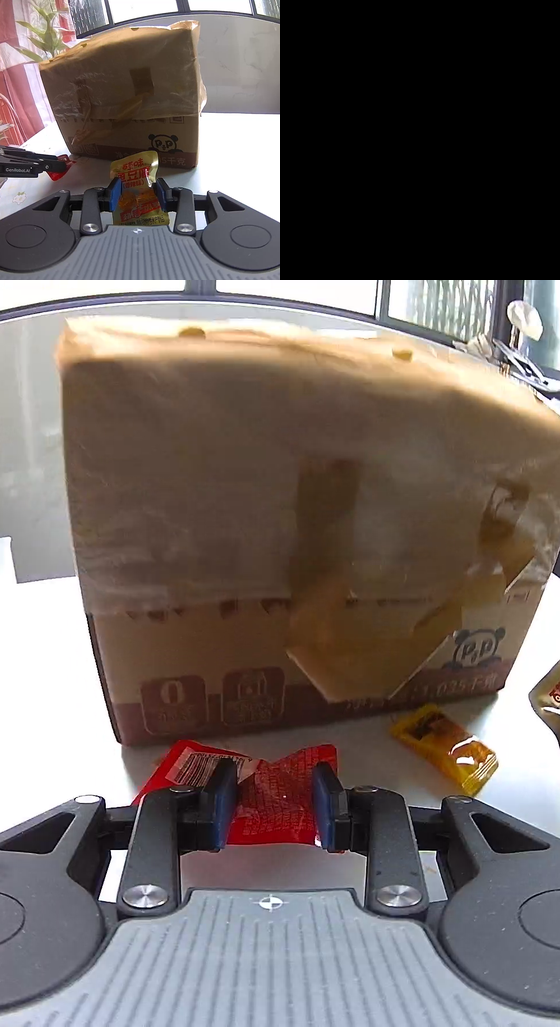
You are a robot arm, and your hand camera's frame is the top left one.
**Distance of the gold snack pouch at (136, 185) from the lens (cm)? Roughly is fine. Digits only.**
14

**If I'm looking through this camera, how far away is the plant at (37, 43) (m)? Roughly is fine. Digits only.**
0.53

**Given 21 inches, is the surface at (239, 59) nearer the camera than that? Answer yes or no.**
No.

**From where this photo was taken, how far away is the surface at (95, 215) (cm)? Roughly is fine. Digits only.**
7

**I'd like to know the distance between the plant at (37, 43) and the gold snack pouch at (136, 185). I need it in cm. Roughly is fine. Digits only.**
78

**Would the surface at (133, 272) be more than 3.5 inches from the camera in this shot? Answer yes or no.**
No.

